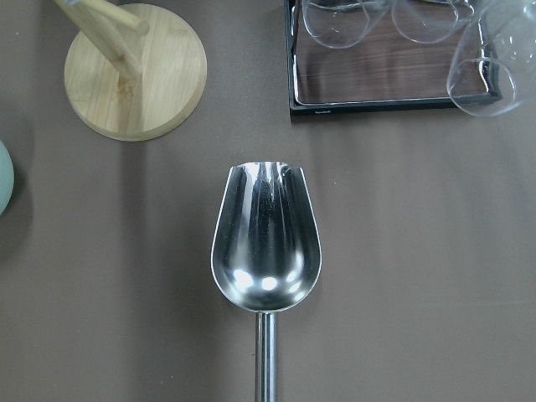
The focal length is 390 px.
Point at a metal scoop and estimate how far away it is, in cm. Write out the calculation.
Location: (266, 259)
Edge pixels: (215, 281), (316, 281)
Size in pixels = 316 - 215 = 101 px
Physical size ≈ 8.7 cm
Depth = focal length × physical size / size in pixels = 390 × 8.7 / 101 = 33.6 cm
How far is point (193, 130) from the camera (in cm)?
40.5
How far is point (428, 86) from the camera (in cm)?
39.7
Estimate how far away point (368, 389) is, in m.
0.360
